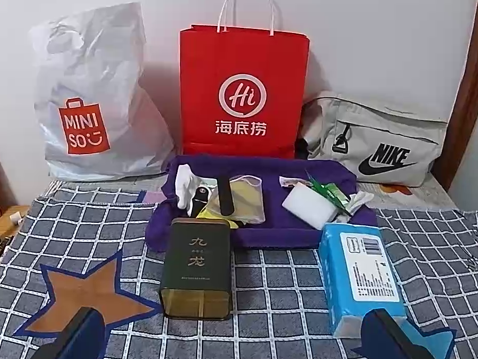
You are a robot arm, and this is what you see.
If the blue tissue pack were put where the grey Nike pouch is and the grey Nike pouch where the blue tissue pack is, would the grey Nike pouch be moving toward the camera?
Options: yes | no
yes
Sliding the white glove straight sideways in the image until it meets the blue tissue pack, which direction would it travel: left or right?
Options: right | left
right
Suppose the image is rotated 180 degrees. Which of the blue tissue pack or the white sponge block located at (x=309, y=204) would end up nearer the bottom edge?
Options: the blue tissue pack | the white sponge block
the white sponge block
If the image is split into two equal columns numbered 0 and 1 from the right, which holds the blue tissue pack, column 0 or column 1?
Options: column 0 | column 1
column 0
